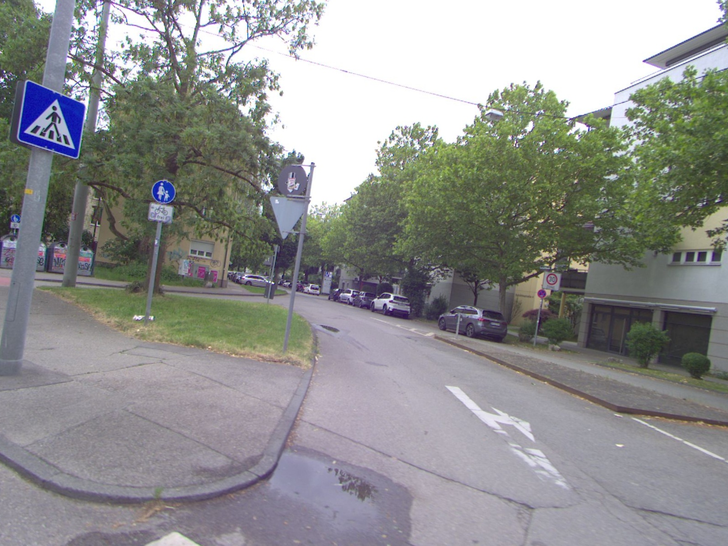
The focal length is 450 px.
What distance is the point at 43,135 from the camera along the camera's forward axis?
14.6 ft

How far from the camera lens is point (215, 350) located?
7512mm

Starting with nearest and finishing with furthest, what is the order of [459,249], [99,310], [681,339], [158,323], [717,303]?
[158,323] → [99,310] → [717,303] → [459,249] → [681,339]

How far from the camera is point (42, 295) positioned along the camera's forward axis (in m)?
12.8

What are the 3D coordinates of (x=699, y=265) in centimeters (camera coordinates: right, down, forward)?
(1569, -33, 2208)

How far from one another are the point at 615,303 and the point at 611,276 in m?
1.68

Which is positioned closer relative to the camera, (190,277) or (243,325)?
(243,325)

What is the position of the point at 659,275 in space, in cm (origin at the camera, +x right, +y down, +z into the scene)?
(1496, 13, 2375)

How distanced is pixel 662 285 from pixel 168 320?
78.0ft

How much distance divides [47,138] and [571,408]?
840 cm

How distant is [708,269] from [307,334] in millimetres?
19618

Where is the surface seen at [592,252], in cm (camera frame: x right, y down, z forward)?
(1187, -99, 2425)

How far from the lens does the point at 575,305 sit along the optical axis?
116 feet

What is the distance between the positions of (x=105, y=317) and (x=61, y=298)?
13.9 ft

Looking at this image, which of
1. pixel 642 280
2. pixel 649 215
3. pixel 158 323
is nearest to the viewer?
pixel 158 323

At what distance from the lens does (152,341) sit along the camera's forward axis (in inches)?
295

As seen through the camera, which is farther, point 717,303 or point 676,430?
point 717,303

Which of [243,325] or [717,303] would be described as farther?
[717,303]

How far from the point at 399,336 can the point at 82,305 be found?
10649mm

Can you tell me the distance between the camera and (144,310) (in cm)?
1082

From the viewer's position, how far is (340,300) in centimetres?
4661

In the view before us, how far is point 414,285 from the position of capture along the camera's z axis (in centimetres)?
3414

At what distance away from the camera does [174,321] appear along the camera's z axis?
9.64m
